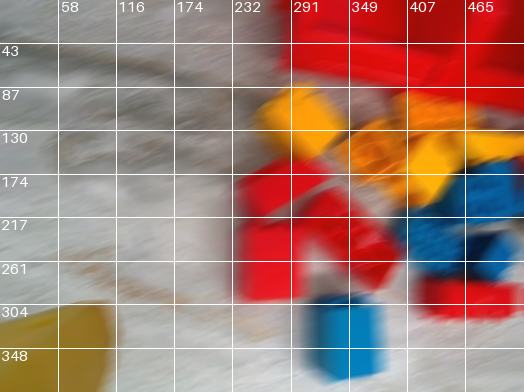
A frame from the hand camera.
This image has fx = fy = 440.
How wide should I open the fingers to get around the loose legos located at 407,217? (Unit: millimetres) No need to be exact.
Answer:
33
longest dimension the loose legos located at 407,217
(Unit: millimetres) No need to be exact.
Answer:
52
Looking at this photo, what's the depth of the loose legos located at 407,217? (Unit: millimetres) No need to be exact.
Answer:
291
